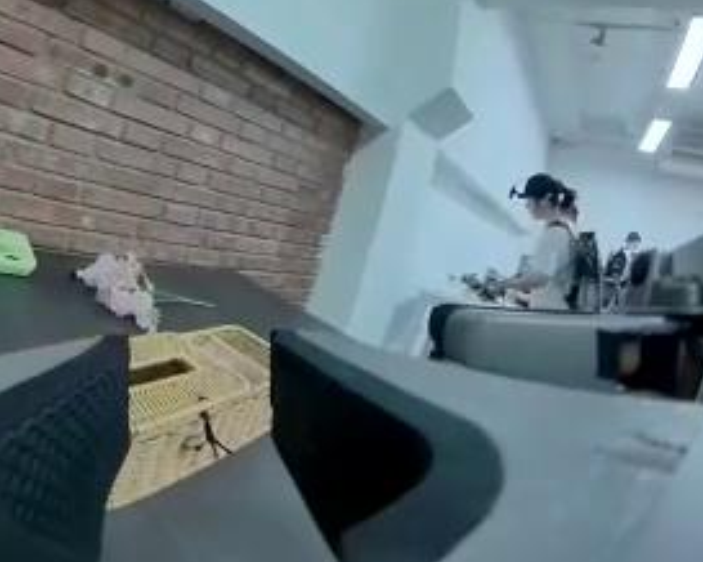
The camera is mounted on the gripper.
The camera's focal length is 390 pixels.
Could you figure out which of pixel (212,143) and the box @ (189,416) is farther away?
Pixel (212,143) is further away.
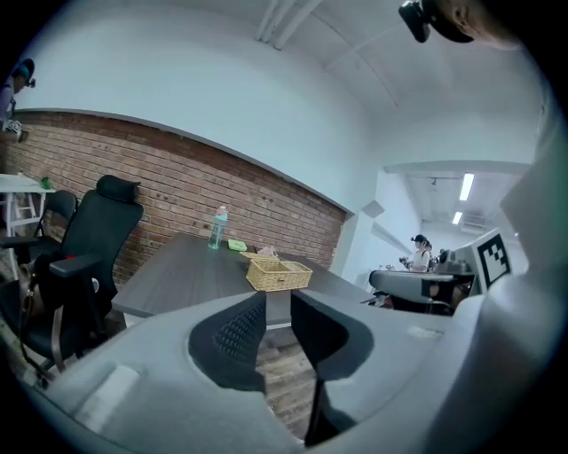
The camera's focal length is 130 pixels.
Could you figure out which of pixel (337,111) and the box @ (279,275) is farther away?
Pixel (337,111) is further away.
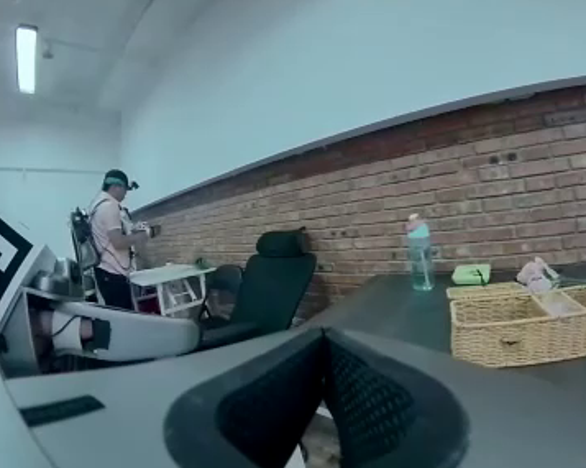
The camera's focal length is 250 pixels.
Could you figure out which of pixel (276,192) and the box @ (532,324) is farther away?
Pixel (276,192) is further away.
